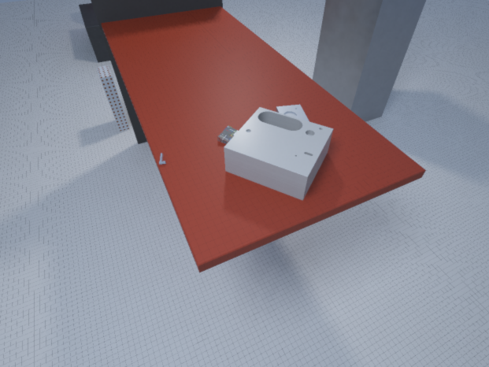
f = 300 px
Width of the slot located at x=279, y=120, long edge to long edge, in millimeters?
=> 50 mm.
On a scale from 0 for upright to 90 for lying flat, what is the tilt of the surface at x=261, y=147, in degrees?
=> 90 deg.
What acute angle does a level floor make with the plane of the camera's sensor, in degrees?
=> 43 deg.
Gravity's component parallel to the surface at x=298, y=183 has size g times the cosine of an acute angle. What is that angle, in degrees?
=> 0 deg.
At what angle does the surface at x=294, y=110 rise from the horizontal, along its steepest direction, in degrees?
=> 4 deg.
